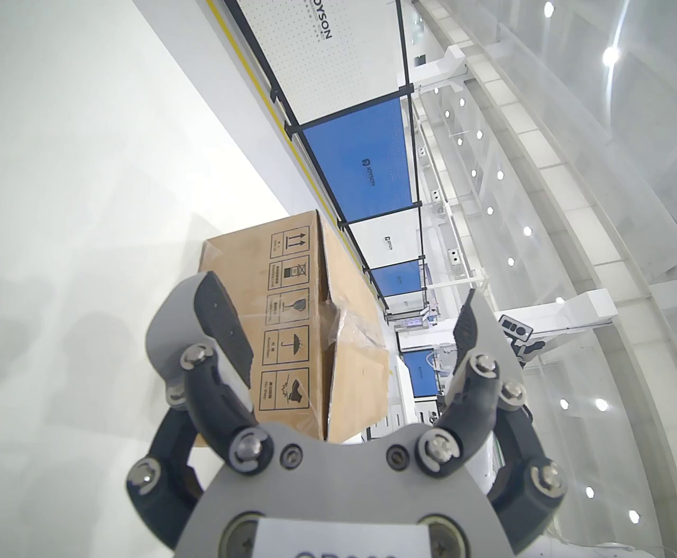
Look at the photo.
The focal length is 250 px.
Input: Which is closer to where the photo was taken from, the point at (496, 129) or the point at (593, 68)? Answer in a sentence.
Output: Of the point at (496, 129) and the point at (593, 68), the lower depth value goes to the point at (593, 68).
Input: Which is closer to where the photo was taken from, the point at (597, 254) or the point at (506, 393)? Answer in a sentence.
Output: Of the point at (597, 254) and the point at (506, 393), the lower depth value goes to the point at (506, 393).
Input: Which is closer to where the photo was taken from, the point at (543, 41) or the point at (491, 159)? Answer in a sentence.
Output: Of the point at (543, 41) and the point at (491, 159), the lower depth value goes to the point at (543, 41).
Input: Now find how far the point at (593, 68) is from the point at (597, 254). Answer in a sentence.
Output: From the point at (597, 254) to the point at (593, 68) it is 2.95 m.
